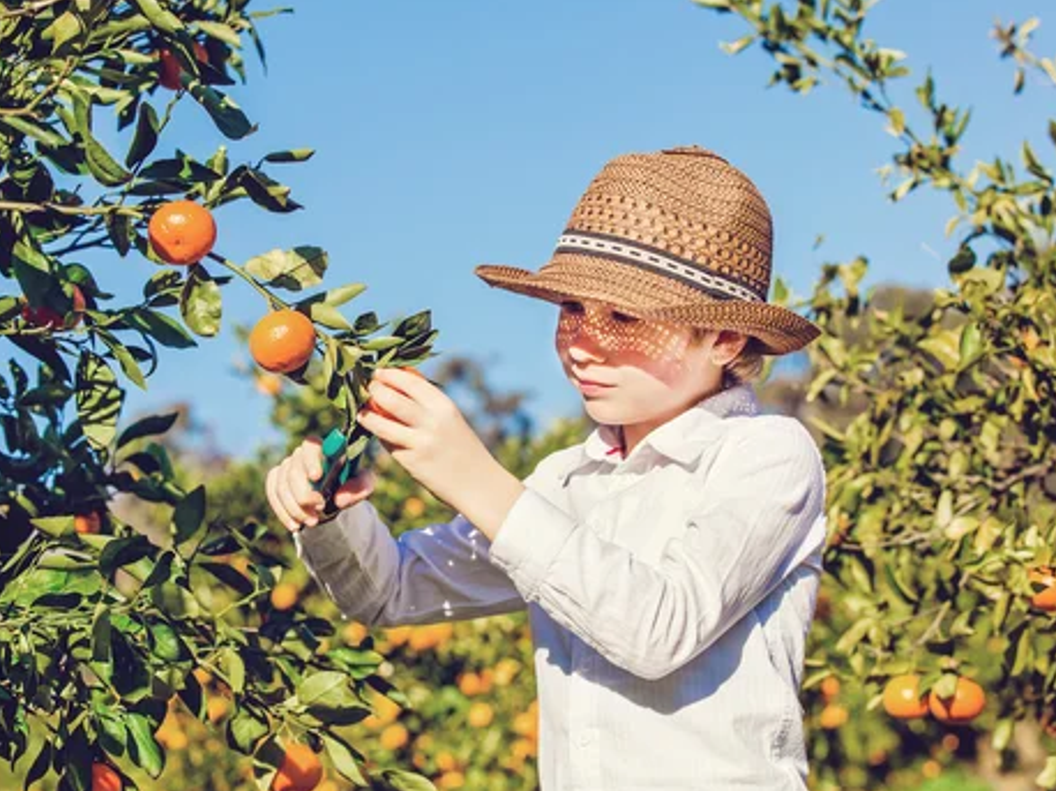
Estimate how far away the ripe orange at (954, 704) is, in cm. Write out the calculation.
Edge pixels: (927, 700), (986, 700)
Real span ≈ 11.0 cm
Apparent span = 986 − 927 = 59 px
Focal length ≈ 1570 px
Distance = focal length × real span ÷ apparent span = 1570 × 11.0 ÷ 59 = 292.7 cm
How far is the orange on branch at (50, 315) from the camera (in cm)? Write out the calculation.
Edge pixels: (22, 319), (86, 297)
Real span ≈ 8.5 cm
Apparent span = √((86 − 22)² + (319 − 297)²) = 68 px
Distance = focal length × real span ÷ apparent span = 1570 × 8.5 ÷ 68 = 196.2 cm
